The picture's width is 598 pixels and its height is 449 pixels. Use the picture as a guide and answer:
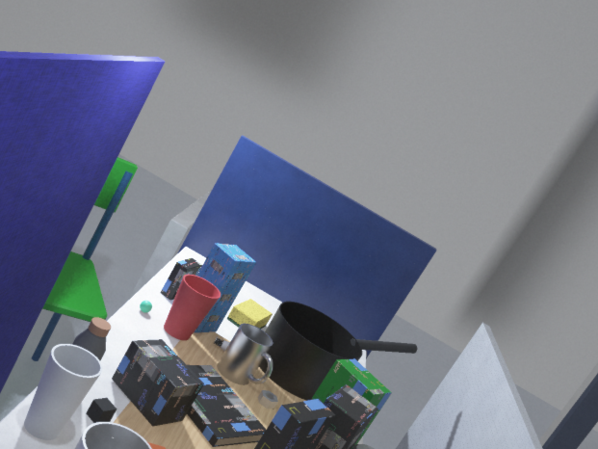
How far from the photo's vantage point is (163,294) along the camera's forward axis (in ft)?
5.161

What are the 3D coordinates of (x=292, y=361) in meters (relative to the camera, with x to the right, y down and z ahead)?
(-0.013, 0.271, 1.455)

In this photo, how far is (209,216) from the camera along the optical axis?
1889 mm

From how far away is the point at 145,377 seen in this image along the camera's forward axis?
113.9 centimetres

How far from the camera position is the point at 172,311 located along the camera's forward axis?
4.642 ft

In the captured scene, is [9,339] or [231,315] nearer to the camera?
[231,315]

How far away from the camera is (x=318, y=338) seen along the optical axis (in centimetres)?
163.9

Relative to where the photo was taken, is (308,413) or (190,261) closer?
(308,413)

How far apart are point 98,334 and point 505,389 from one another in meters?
0.869

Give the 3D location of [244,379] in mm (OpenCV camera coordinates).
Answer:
(-103, 291, 1387)

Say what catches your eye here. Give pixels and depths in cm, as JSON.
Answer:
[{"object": "nut", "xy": [268, 399], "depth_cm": 135.8}, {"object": "box", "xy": [225, 278], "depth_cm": 145.3}, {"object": "pot", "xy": [306, 358], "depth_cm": 144.7}, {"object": "block", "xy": [101, 410], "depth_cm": 105.3}]

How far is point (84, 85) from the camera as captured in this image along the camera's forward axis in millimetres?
1398

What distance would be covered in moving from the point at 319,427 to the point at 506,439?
0.505 metres

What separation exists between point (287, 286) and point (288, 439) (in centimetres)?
91.4

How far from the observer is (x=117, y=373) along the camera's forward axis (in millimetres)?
1173

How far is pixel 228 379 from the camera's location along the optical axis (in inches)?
54.42

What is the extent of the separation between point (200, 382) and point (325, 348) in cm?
52.3

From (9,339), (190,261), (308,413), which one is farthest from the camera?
(9,339)
